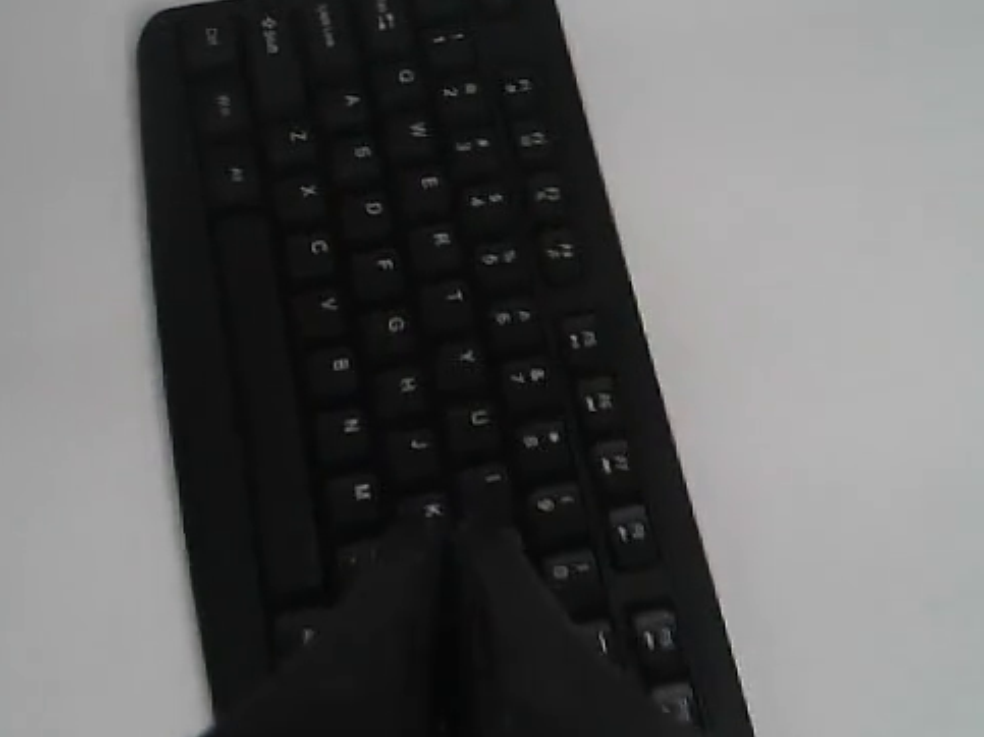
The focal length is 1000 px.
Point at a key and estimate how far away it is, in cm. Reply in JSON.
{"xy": [630, 530], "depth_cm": 28.1}
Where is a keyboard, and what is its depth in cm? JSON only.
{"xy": [400, 322], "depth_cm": 30.0}
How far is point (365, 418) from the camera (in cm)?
29.3
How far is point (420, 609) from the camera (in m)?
0.09
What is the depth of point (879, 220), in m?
0.34
